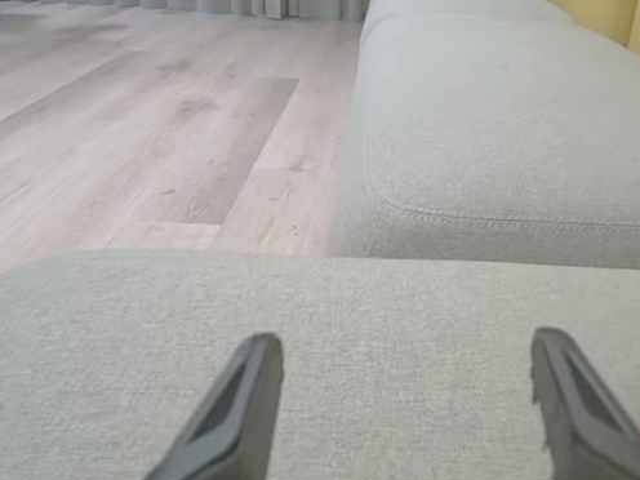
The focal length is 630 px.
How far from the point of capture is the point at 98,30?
3.076 meters

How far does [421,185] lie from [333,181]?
92.7 cm

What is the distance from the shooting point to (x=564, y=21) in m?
1.555

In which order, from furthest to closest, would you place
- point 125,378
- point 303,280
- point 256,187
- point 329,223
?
1. point 256,187
2. point 329,223
3. point 303,280
4. point 125,378

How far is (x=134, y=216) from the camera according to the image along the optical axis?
4.357 feet

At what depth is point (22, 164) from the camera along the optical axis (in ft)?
5.183

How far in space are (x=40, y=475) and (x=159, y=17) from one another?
3522 mm

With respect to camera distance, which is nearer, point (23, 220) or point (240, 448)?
point (240, 448)

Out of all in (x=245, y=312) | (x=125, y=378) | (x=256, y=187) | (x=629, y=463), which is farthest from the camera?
(x=256, y=187)

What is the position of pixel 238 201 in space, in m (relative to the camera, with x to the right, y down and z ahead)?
(-0.170, -0.079, 1.392)

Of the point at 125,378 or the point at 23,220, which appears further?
the point at 23,220

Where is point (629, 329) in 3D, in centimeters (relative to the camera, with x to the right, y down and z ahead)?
(16.5, 4.7, 31.7)

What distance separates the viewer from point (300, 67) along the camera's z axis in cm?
254.4

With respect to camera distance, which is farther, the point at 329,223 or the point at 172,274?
the point at 329,223

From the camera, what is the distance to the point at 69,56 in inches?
102.99

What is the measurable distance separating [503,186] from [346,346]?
1.069ft

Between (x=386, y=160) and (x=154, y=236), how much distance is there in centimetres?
70.5

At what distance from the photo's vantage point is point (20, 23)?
3.145 m

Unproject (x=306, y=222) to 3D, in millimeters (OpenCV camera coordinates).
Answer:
(-24, -33, 1298)

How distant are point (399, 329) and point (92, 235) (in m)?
1.035

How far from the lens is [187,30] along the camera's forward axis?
10.437 feet

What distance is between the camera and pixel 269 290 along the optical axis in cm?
37.2

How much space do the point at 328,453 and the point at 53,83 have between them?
2239 mm
